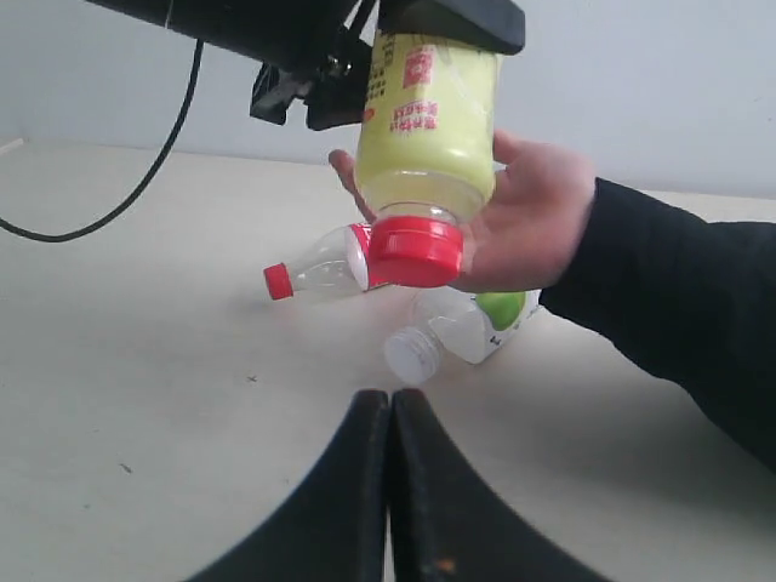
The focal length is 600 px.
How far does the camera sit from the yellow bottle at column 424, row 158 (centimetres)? ~22.4 cm
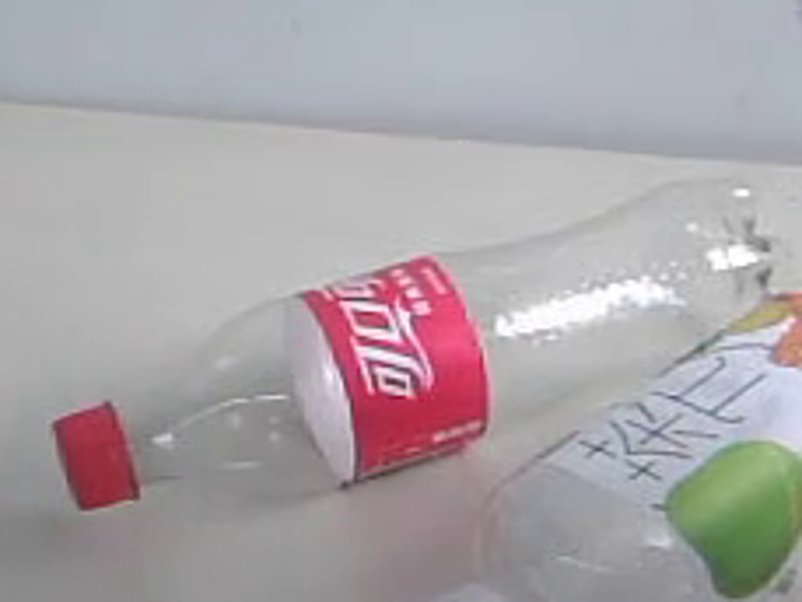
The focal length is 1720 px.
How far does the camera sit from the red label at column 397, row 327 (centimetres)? ~54.3 cm
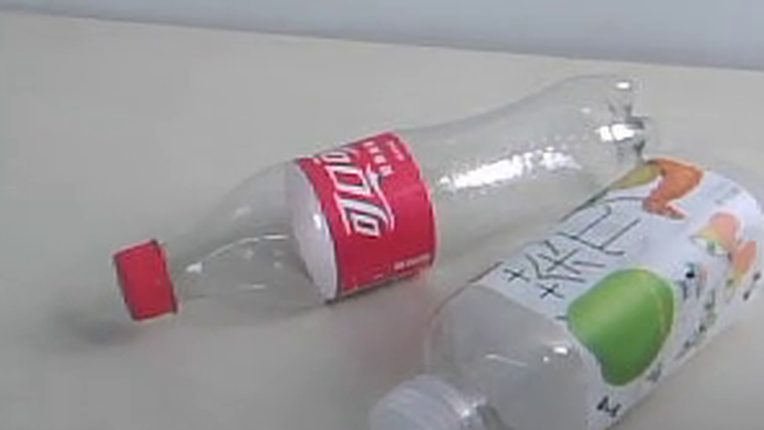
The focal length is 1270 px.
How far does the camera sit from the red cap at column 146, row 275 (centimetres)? ~52.9 cm
